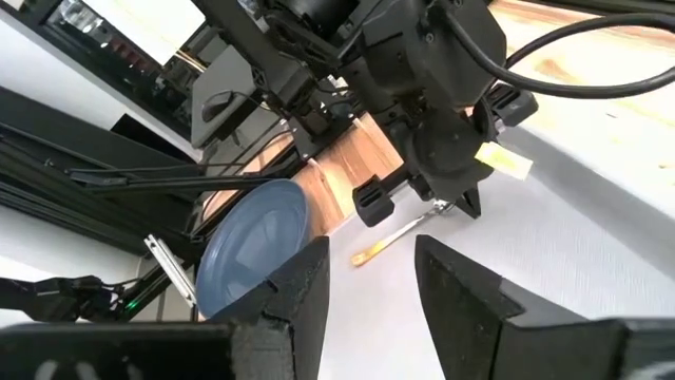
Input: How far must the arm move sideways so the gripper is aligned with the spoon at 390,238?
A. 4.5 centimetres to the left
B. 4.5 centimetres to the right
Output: B. 4.5 centimetres to the right
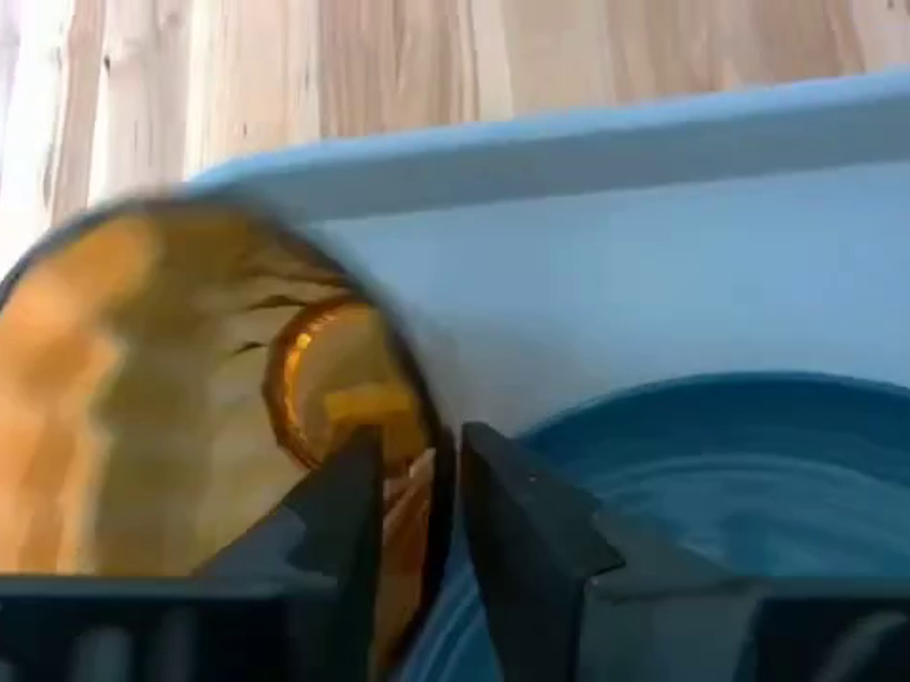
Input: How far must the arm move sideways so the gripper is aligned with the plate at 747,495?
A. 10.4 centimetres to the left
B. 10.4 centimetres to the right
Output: B. 10.4 centimetres to the right
